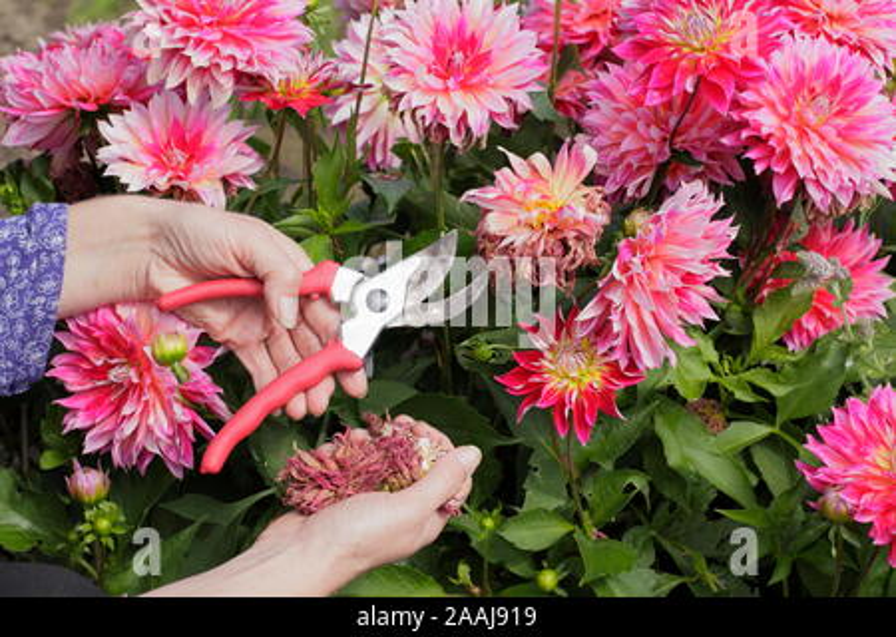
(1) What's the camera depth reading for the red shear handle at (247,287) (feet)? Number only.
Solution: 4.0
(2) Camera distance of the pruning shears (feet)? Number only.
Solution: 3.9
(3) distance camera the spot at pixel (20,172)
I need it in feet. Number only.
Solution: 4.8
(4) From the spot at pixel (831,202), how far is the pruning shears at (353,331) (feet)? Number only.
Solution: 1.0
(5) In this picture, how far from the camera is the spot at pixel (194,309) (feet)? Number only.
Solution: 4.1
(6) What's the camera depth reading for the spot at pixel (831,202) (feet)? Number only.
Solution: 4.0
